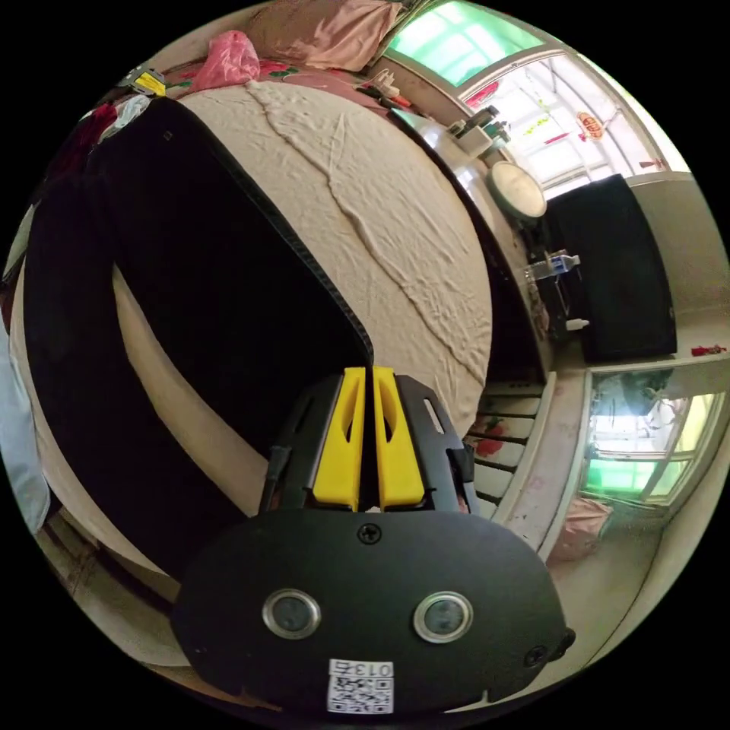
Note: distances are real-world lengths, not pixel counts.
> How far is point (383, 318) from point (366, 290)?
Straight line: 6 centimetres.
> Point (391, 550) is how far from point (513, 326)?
About 105 centimetres.
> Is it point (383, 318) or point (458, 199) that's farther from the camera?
Point (458, 199) is further away.
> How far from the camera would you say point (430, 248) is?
It's roughly 48 centimetres from the lens.
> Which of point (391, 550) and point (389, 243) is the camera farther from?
Point (389, 243) is deeper.
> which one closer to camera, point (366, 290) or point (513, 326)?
Point (366, 290) is nearer.
